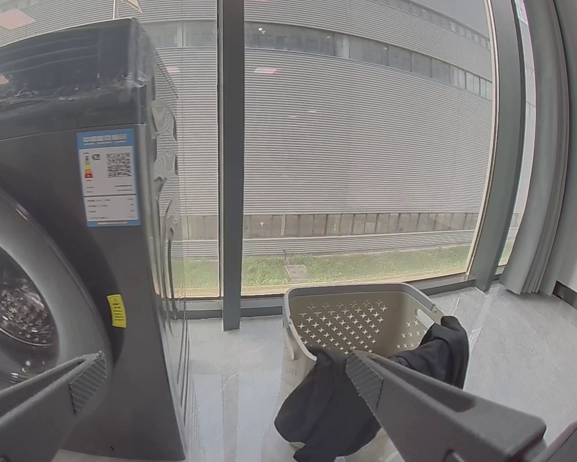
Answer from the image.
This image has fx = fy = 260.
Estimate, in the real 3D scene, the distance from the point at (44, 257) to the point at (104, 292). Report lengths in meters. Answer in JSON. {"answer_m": 0.092}
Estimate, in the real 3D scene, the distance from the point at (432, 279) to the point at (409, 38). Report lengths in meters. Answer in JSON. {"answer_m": 1.203}
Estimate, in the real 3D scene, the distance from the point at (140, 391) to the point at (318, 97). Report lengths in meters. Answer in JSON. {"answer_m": 1.024}
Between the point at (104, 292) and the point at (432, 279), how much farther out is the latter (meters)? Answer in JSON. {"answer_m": 1.147}
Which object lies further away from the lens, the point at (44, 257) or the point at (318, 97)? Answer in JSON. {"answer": "point at (318, 97)"}
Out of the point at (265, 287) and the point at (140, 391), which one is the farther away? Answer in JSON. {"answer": "point at (265, 287)"}
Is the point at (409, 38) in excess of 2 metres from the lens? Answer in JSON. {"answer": false}
